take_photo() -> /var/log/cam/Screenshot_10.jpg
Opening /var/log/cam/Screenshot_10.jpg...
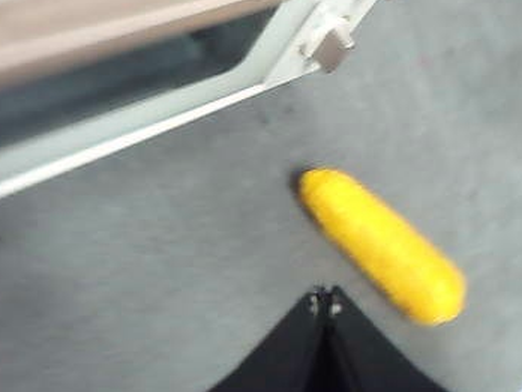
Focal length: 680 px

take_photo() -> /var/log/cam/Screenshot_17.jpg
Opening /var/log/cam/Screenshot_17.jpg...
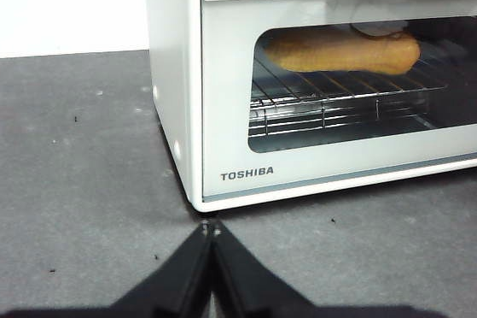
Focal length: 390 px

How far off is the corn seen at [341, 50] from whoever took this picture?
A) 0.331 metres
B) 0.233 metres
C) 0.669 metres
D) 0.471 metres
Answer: A
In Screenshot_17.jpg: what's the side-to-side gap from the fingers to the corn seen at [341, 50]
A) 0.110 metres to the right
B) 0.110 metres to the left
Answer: A
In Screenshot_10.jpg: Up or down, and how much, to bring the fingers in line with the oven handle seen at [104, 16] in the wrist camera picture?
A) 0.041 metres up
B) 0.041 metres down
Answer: A
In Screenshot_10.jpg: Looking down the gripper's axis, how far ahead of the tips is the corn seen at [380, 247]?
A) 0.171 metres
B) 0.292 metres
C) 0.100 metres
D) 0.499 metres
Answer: B
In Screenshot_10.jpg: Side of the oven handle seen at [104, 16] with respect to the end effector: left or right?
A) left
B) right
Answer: A
